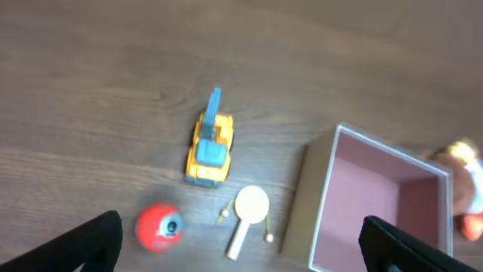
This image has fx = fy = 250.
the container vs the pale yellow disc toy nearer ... The pale yellow disc toy
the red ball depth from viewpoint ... 28.6 cm
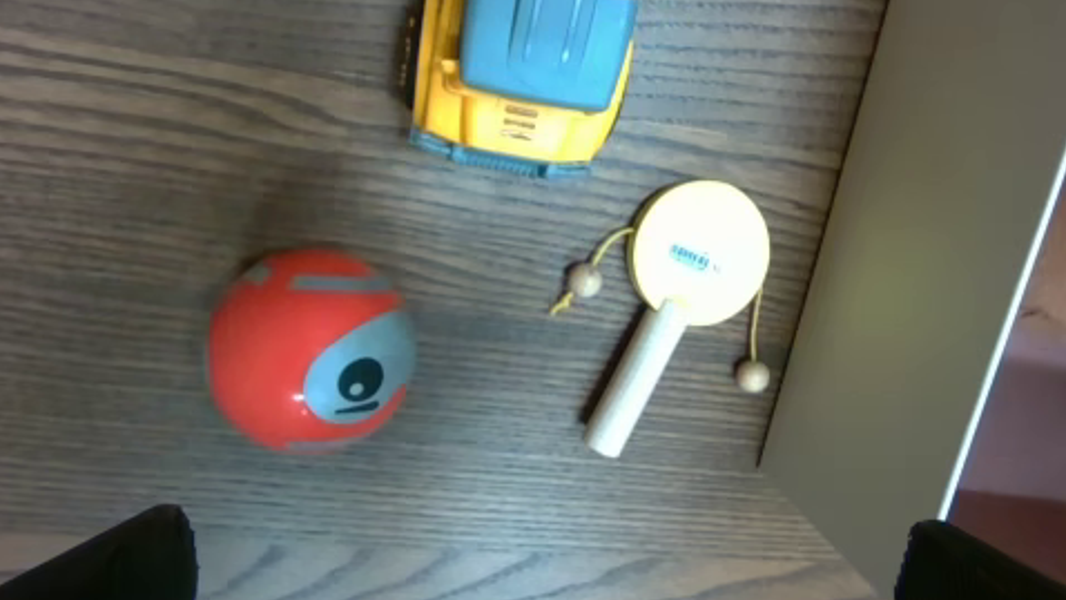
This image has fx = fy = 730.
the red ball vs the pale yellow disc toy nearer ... The red ball
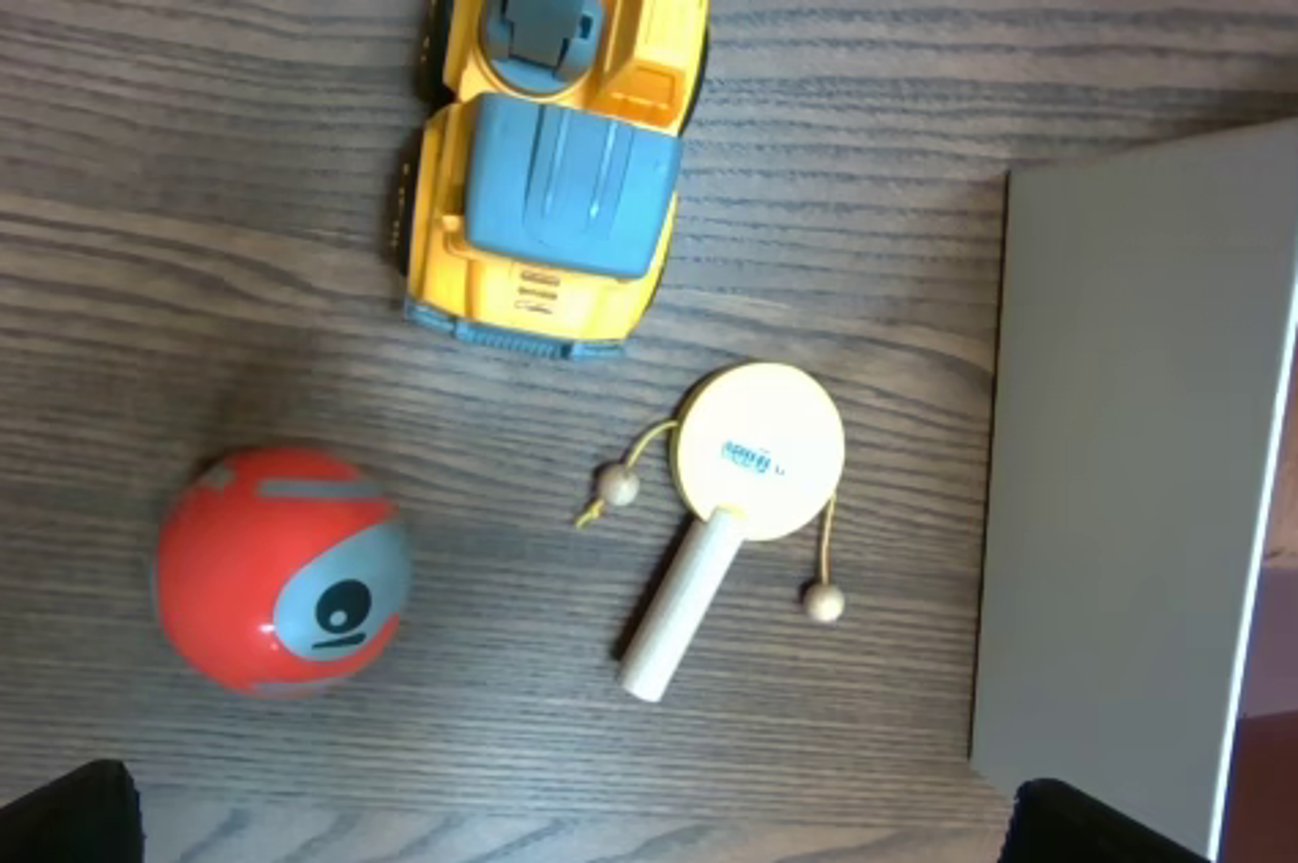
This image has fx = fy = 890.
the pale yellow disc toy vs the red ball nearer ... The red ball
